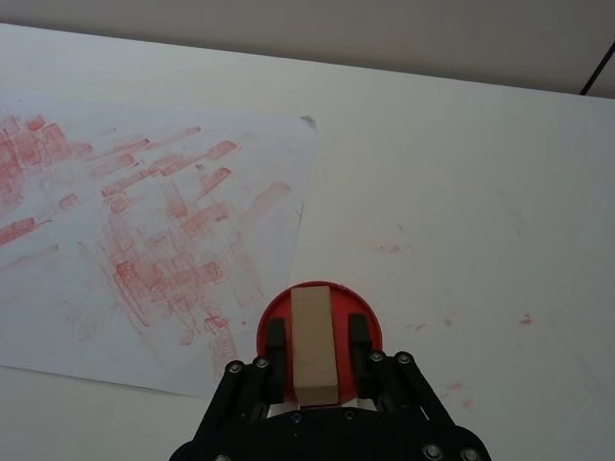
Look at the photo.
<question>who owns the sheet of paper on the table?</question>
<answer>i can't tell who owns it from a photo.</answer>
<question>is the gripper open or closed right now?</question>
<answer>it's partly open, with its fingers on either side of a wooden block.</answer>
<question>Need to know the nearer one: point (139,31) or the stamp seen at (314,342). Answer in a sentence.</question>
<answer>I'd say the stamp seen at (314,342).</answer>
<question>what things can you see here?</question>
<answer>marked white paper, a wooden block, a round red container, a white table and a black gripper</answer>
